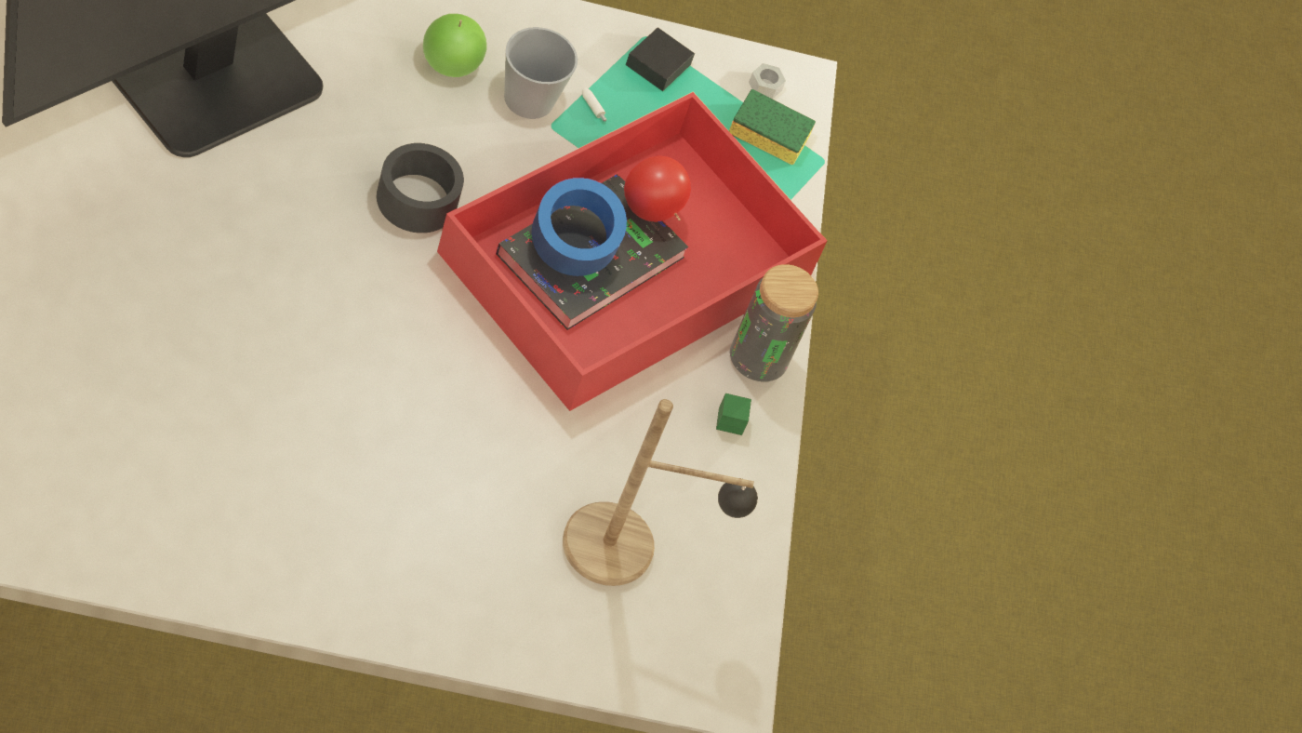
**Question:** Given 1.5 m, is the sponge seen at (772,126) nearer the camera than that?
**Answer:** Nope

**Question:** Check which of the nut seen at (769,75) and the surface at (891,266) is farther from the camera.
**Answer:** The surface at (891,266)

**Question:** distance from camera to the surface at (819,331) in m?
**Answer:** 4.17 m

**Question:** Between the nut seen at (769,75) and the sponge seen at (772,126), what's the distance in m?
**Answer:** 0.11 m

